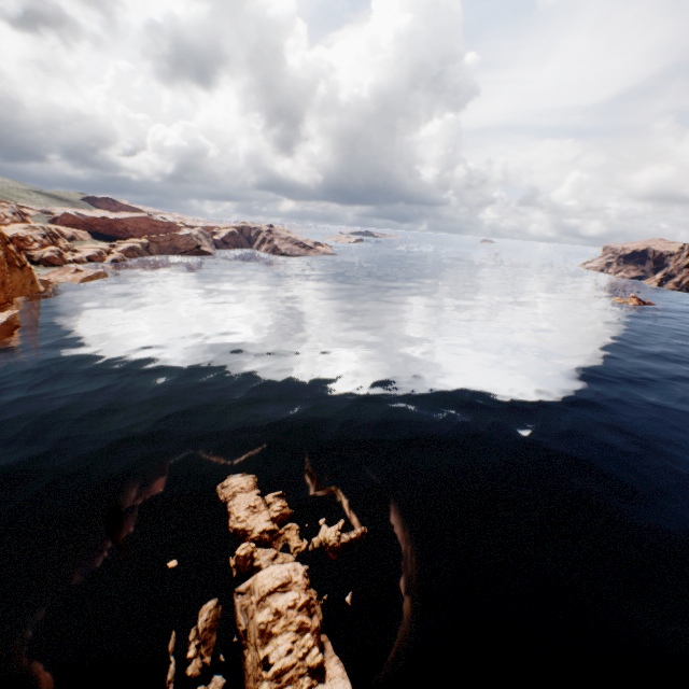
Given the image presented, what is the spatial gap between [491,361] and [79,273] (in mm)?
85665

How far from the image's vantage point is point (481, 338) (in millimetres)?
54781

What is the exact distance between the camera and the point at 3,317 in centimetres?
5000

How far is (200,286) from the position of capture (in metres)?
76.5

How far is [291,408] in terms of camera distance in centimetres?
3186

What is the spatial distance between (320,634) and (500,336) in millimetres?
51697

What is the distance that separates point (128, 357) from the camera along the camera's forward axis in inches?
1567

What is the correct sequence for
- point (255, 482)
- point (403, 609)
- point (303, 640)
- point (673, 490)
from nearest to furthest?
point (303, 640)
point (403, 609)
point (255, 482)
point (673, 490)

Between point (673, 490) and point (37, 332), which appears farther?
point (37, 332)

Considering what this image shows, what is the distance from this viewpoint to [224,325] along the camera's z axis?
2077 inches

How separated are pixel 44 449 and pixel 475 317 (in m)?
64.5

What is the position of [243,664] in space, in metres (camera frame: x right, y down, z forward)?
(-4.02, 12.80, 13.77)

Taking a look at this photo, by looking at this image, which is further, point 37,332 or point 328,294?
point 328,294

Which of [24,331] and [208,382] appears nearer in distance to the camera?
[208,382]

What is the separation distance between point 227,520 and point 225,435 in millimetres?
8462

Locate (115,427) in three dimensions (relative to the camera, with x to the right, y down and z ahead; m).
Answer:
(-18.30, 6.68, 27.56)

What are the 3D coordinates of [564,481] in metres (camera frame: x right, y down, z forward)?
(15.98, 9.96, 25.00)

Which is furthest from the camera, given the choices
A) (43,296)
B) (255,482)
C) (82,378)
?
(43,296)

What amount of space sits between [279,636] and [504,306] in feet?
254

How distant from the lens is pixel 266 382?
36.3 m

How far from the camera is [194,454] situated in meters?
25.2

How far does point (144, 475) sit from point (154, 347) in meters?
24.3

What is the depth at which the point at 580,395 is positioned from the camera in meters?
38.1
